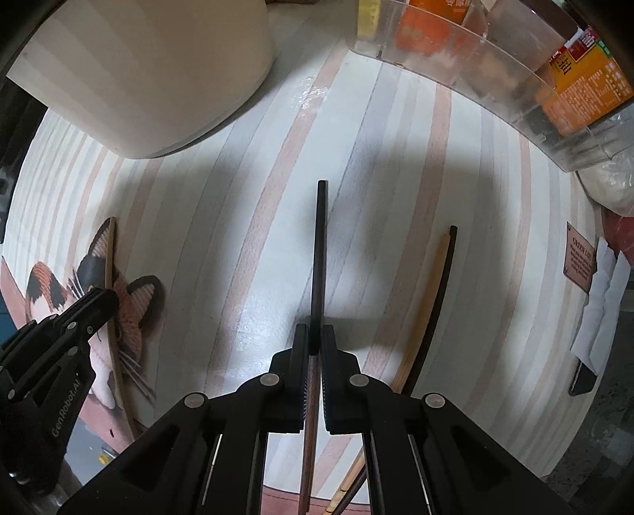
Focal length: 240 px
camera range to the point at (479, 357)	11.6 centimetres
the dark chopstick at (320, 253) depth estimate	12.2 centimetres
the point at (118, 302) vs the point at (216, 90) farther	the point at (118, 302)
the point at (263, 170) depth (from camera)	12.6 centimetres
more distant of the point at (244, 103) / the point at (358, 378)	the point at (244, 103)
